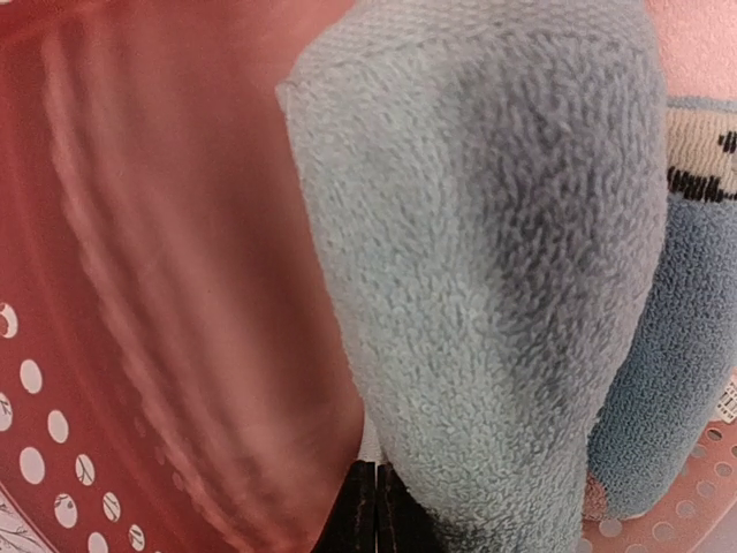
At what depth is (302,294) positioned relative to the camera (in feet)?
0.33

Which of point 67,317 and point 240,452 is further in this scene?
point 240,452

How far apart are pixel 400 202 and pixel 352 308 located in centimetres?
2.0

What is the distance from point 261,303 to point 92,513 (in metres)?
0.08

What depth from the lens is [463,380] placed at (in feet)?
0.20

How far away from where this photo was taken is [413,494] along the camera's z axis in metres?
0.07

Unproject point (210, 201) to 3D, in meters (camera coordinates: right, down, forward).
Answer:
(-0.038, -0.017, 0.087)

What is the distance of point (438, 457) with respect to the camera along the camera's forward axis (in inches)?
2.56

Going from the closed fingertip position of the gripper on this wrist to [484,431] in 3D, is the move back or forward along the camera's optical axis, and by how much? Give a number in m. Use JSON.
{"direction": "back", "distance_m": 0.032}

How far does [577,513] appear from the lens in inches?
2.72

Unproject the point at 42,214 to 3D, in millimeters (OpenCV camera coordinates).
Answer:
(-83, -15, 74)

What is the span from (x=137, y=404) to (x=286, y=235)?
6.4 centimetres

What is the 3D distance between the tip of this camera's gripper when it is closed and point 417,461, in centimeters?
3.2

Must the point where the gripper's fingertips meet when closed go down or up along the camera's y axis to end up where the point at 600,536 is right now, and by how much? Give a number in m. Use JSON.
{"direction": "down", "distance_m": 0.035}

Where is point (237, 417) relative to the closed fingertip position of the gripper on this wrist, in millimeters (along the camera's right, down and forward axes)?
(-39, -11, 10)

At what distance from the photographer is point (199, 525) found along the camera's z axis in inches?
4.24

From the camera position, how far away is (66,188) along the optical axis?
7.5 centimetres

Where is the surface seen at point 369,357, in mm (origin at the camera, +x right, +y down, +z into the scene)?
(0, 15, 67)

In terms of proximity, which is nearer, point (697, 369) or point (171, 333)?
point (697, 369)

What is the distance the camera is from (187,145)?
3.25 inches

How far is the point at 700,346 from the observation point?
63mm

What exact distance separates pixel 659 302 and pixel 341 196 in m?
0.07

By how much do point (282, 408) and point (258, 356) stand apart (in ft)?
0.06

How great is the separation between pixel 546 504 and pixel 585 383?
0.03 meters
